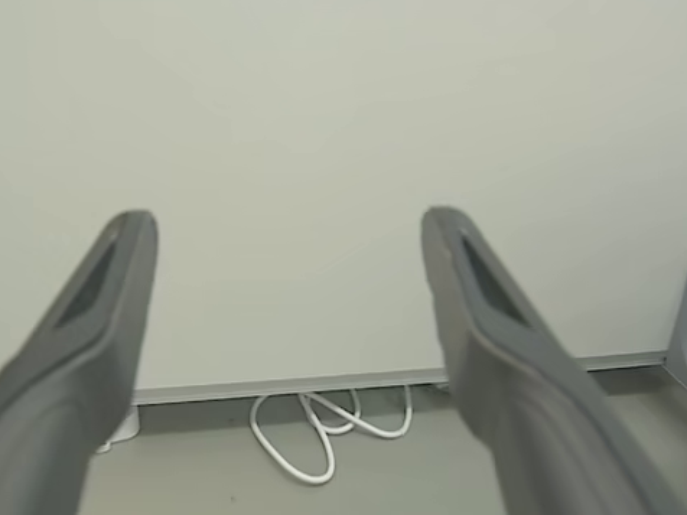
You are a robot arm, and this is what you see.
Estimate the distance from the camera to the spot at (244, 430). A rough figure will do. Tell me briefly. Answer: 0.86 m, roughly.
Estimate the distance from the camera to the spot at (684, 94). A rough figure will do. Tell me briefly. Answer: 0.75 m, roughly.
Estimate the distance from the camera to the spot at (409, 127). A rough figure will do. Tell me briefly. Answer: 0.70 m, roughly.
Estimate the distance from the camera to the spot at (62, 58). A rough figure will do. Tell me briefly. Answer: 0.61 m, roughly.
